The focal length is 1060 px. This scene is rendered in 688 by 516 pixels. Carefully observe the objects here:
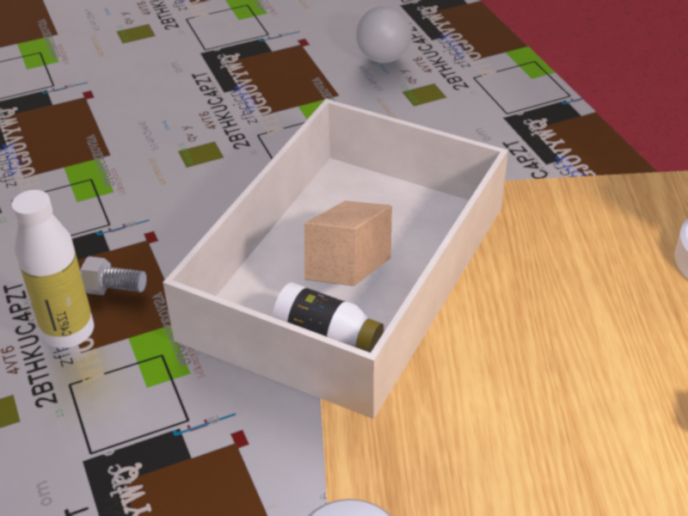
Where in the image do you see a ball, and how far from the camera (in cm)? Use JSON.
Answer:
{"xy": [383, 34], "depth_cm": 123.0}

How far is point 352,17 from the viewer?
4.448ft

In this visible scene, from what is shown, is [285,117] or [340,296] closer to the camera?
[340,296]

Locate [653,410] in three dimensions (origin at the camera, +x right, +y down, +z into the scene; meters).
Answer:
(0.260, 0.128, 0.888)

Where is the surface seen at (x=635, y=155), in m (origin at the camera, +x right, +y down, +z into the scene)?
(0.315, -0.111, 1.140)

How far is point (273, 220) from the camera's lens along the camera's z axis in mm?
1055

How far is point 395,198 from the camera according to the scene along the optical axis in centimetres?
108.9

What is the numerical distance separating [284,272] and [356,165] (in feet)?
0.577

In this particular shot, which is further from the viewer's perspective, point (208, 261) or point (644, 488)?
point (208, 261)

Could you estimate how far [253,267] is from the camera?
3.339ft

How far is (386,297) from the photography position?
0.986 m

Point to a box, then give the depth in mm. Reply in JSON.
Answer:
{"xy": [347, 242], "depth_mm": 920}

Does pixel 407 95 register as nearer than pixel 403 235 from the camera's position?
No

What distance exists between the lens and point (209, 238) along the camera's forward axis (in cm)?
94.3

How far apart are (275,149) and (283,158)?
129 mm

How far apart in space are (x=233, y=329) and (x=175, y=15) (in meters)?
0.612

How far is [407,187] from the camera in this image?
1.101m

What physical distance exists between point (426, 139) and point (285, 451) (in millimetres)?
363

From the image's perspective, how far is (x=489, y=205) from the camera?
102.8 cm

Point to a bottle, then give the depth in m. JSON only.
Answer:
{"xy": [328, 316], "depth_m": 0.912}
